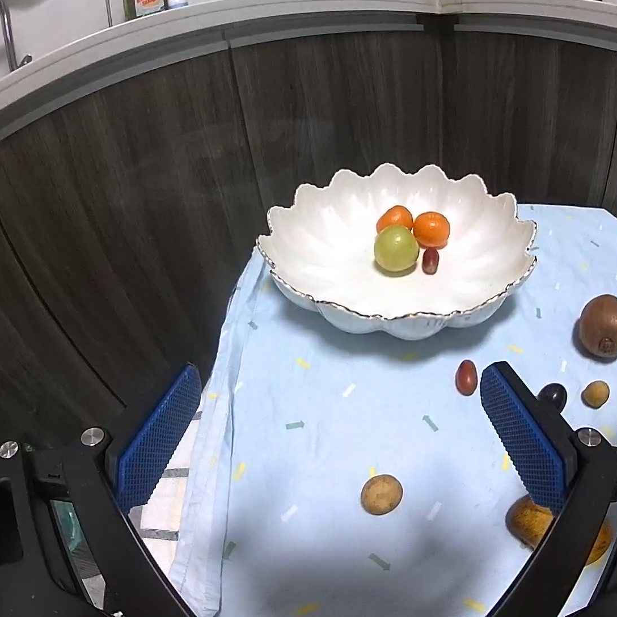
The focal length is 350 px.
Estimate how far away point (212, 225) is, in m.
0.516
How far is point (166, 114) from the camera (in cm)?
39.7
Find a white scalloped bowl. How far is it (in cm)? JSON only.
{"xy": [320, 246], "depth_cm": 41.1}
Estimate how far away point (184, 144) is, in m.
0.433
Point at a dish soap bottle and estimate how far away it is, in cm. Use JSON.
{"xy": [137, 3], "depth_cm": 55.2}
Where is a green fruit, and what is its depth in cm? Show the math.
Pixel: (395, 244)
Endpoints: (396, 224), (396, 271)
Apparent span = 271 - 224 = 47 px
Real span ≈ 4.8 cm
Distance = focal length × real span / apparent span = 350 × 4.8 / 47 = 35.7 cm
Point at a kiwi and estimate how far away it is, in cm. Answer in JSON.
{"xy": [603, 331], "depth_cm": 23.3}
